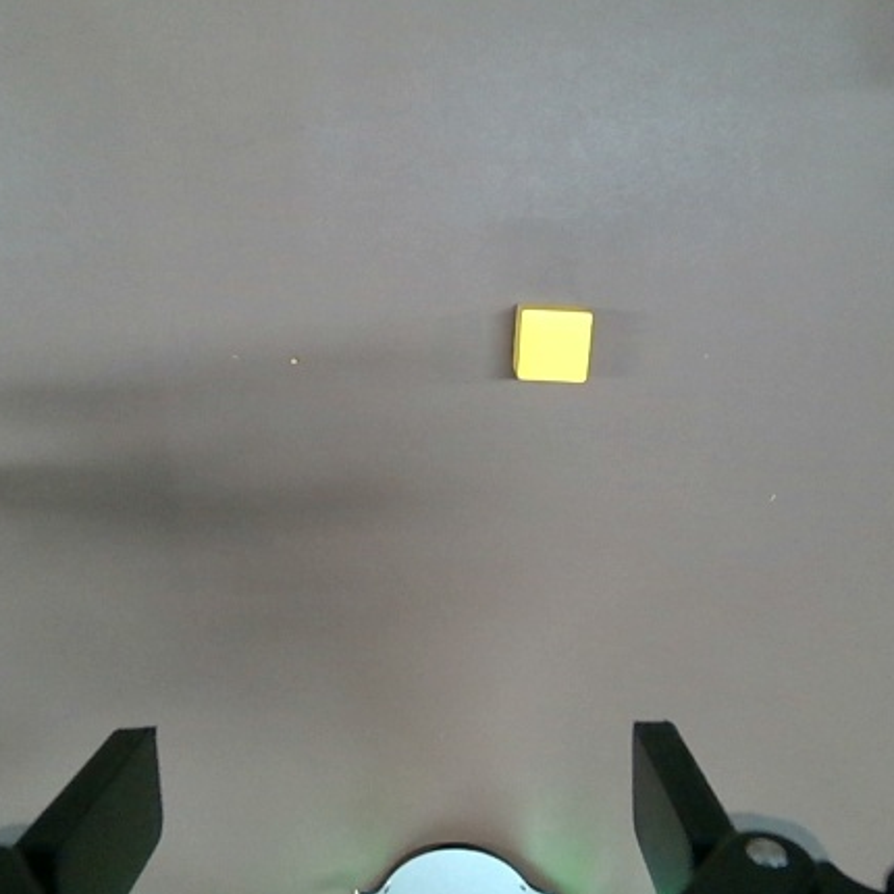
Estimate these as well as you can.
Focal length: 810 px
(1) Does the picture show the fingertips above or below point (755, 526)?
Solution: In the picture, the fingertips are below point (755, 526).
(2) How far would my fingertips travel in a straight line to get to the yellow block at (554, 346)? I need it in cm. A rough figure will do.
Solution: The fingertips are 43cm from the yellow block at (554, 346).
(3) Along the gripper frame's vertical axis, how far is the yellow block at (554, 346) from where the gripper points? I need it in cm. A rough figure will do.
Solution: For the arm to point straight at the yellow block at (554, 346), its up/down shift in the gripper's own frame is 8cm up.
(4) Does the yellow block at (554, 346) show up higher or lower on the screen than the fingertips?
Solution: The yellow block at (554, 346) is higher in the image.
